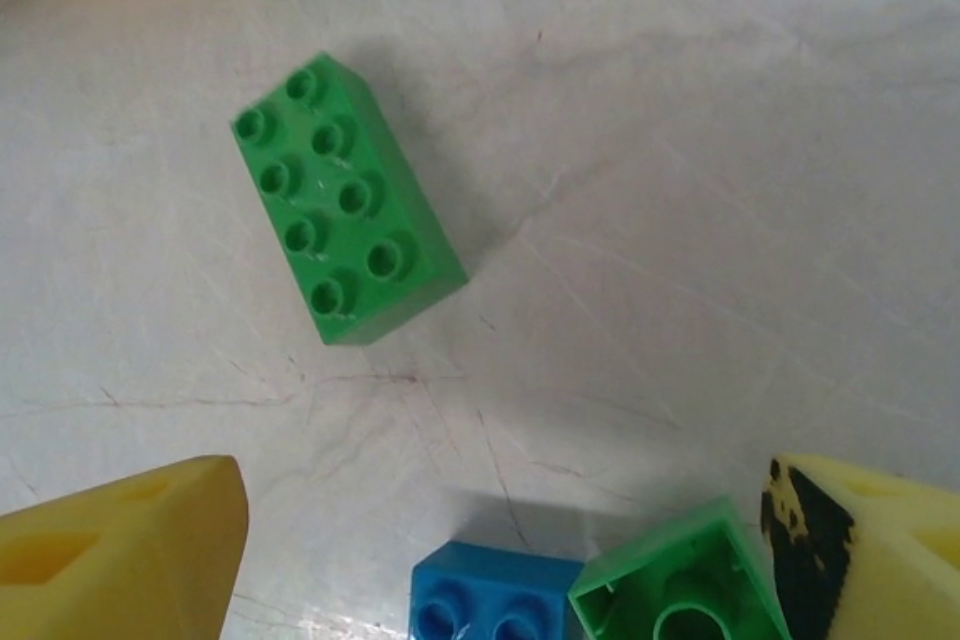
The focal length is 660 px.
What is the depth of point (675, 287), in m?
0.141
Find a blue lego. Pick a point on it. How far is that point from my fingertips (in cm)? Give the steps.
Where the fingertips would meet: pixel (502, 489), depth ≈ 9.3 cm
Blue lego: pixel (472, 590), depth ≈ 12.7 cm
Ahead = object depth − fingertip depth = 12.7 − 9.3 = 3.4 cm
Right of the fingertips ≈ -0.5 cm
Down from the fingertips ≈ 3.3 cm
Total distance = √(ahead² + right² + down²) = √(3.4² + (-0.5)² + 3.3²) = 4.8 cm
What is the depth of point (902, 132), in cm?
13.0
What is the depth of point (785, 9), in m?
0.141
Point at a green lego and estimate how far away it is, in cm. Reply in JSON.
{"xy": [369, 252], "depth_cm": 14.1}
